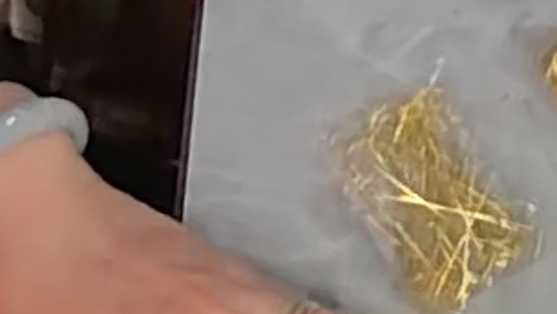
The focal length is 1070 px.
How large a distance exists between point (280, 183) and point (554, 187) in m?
0.097

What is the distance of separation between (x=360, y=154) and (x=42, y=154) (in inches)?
4.38

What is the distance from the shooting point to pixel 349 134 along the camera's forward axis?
1.235 feet

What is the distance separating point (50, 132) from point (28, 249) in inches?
1.64

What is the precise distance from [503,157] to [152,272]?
0.463 feet

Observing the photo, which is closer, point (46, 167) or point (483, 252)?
point (46, 167)

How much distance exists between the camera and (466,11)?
1.301ft

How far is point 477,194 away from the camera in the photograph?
1.216 feet

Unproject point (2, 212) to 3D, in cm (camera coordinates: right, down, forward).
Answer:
(-8.3, 1.7, 31.9)

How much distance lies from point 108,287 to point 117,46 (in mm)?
501

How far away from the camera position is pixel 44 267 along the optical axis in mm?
309

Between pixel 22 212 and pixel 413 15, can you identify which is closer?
pixel 22 212

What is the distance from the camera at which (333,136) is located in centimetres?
37.7

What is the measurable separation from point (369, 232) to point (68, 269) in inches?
4.38

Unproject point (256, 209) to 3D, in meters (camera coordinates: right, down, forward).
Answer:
(-0.008, 0.018, 0.374)

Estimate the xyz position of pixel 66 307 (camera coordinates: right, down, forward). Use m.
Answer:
(-0.060, 0.043, 0.304)

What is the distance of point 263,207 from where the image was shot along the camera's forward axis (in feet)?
1.228

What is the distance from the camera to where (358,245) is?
37.1 cm

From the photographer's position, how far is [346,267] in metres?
0.370

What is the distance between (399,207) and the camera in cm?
37.0
